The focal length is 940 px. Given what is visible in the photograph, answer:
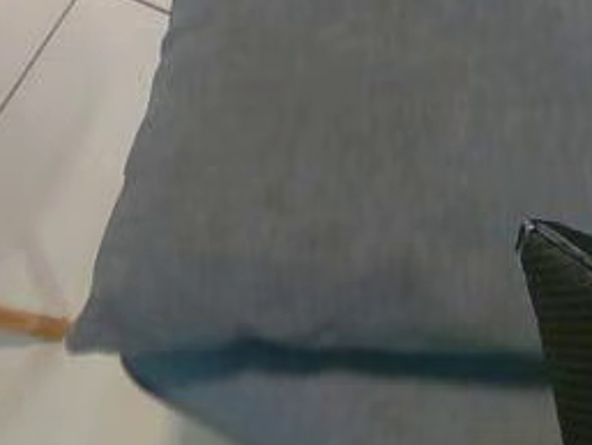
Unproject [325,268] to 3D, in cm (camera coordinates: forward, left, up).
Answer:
(34.4, -1.0, -1.6)

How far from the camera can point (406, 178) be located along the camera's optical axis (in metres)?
0.336

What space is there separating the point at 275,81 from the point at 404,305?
101mm

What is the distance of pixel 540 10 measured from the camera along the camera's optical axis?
0.340 meters

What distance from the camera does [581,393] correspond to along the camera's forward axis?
0.350 ft

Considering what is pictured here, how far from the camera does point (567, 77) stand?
0.329 metres

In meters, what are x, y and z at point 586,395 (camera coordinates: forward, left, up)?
(0.105, -0.030, -0.018)

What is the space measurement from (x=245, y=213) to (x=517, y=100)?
10.7 centimetres

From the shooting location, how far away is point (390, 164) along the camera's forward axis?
0.340 metres

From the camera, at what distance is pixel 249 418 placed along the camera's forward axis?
0.451 m

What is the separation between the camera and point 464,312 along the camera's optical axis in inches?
12.84

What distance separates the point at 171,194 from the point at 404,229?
100 millimetres

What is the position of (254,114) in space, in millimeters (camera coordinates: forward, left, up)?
(367, 17, 43)

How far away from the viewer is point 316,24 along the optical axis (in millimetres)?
371

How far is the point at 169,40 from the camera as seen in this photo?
1.325 ft

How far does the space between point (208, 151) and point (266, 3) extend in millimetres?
68
